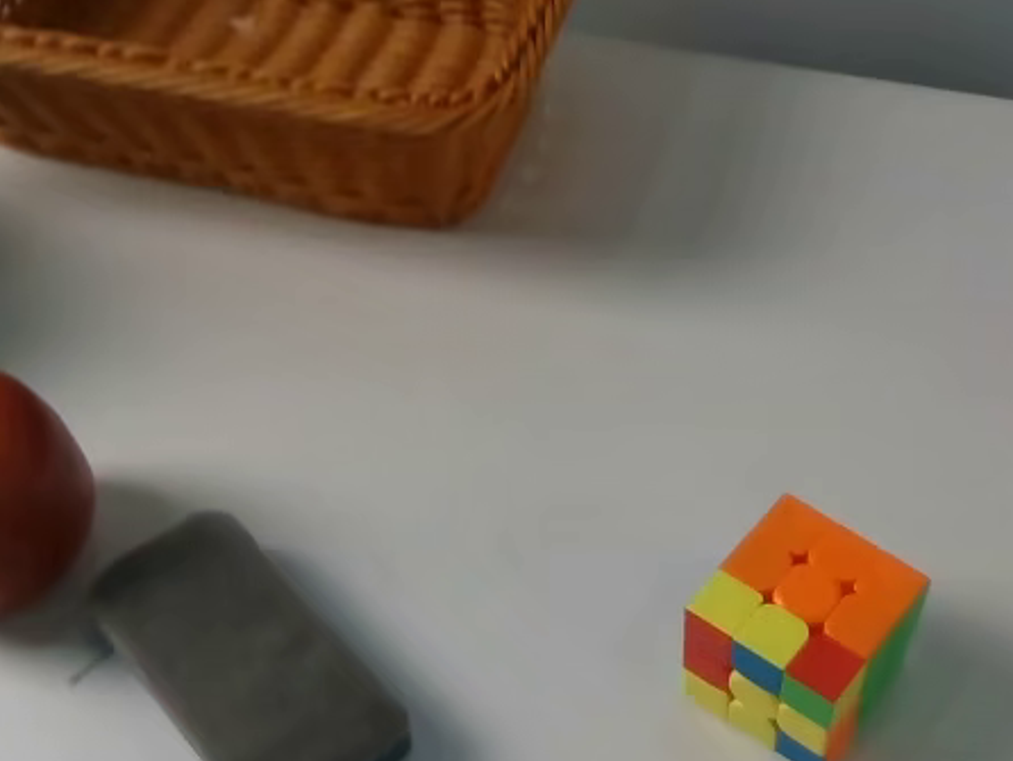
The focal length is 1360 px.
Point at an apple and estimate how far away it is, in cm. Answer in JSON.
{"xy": [19, 496], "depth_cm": 42.9}
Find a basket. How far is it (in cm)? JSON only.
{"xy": [275, 82], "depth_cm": 50.5}
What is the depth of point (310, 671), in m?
0.427
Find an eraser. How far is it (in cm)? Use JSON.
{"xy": [253, 675], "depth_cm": 42.5}
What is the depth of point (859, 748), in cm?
44.5
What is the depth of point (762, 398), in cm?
52.9
